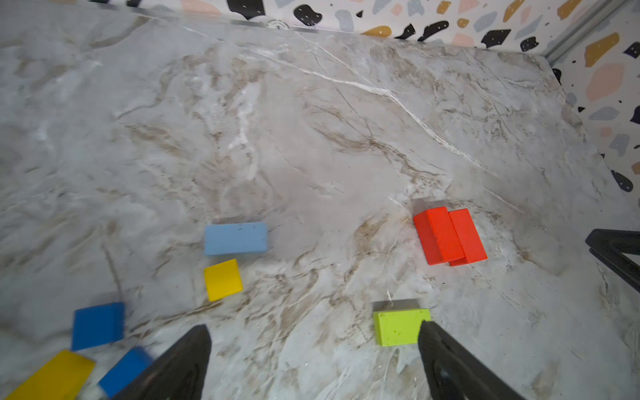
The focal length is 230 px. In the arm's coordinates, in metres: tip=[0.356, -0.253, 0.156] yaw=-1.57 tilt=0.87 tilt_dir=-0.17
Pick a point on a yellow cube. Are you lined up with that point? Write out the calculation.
Yellow cube: at (223, 280)
Going straight down, the gripper lands at: (285, 322)
Error right in the picture ≈ -0.062 m
Error up in the picture ≈ 0.035 m
Picture right, in the arm's axes = (cos(yaw), sin(yaw)) = (cos(-1.57), sin(-1.57)) = (0.001, -1.000)
Picture up, in the arm's axes = (-sin(yaw), cos(yaw)) = (1.000, 0.001)
Move = error right · picture right + error up · picture up = -0.062 · (0.001, -1.000) + 0.035 · (1.000, 0.001) = (0.035, 0.062) m
Target = tip + move = (0.356, -0.253) + (0.035, 0.062) = (0.391, -0.191) m
Length of the move = √(0.035² + 0.062²) = 0.071 m
Lined up (within 0.02 m)? 0.071 ≥ 0.02, so no
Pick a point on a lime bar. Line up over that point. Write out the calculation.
Lime bar: at (398, 327)
Going straight down, the gripper lands at: (285, 322)
Error right in the picture ≈ 0.115 m
Error up in the picture ≈ -0.006 m
Picture right, in the arm's axes = (cos(yaw), sin(yaw)) = (cos(-1.57), sin(-1.57)) = (0.001, -1.000)
Picture up, in the arm's axes = (-sin(yaw), cos(yaw)) = (1.000, 0.001)
Move = error right · picture right + error up · picture up = 0.115 · (0.001, -1.000) + (-0.006) · (1.000, 0.001) = (-0.006, -0.115) m
Target = tip + move = (0.356, -0.253) + (-0.006, -0.115) = (0.350, -0.368) m
Length of the move = √((-0.006)² + (-0.115)²) = 0.115 m
Lined up before the move (within 0.02 m)? 0.115 ≥ 0.02, so no
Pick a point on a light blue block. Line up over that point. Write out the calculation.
Light blue block: at (235, 238)
Going straight down, the gripper lands at: (285, 322)
Error right in the picture ≈ -0.056 m
Error up in the picture ≈ 0.074 m
Picture right, in the arm's axes = (cos(yaw), sin(yaw)) = (cos(-1.57), sin(-1.57)) = (0.001, -1.000)
Picture up, in the arm's axes = (-sin(yaw), cos(yaw)) = (1.000, 0.001)
Move = error right · picture right + error up · picture up = -0.056 · (0.001, -1.000) + 0.074 · (1.000, 0.001) = (0.074, 0.056) m
Target = tip + move = (0.356, -0.253) + (0.074, 0.056) = (0.430, -0.197) m
Length of the move = √(0.074² + 0.056²) = 0.093 m
Lined up before the move (within 0.02 m)? 0.093 ≥ 0.02, so no
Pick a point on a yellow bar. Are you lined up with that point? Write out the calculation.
Yellow bar: at (52, 377)
Going straight down, the gripper lands at: (285, 322)
Error right in the picture ≈ -0.180 m
Error up in the picture ≈ -0.033 m
Picture right, in the arm's axes = (cos(yaw), sin(yaw)) = (cos(-1.57), sin(-1.57)) = (0.001, -1.000)
Picture up, in the arm's axes = (-sin(yaw), cos(yaw)) = (1.000, 0.001)
Move = error right · picture right + error up · picture up = -0.180 · (0.001, -1.000) + (-0.033) · (1.000, 0.001) = (-0.033, 0.180) m
Target = tip + move = (0.356, -0.253) + (-0.033, 0.180) = (0.323, -0.073) m
Length of the move = √((-0.033)² + 0.180²) = 0.183 m
Lined up (within 0.02 m)? 0.183 ≥ 0.02, so no
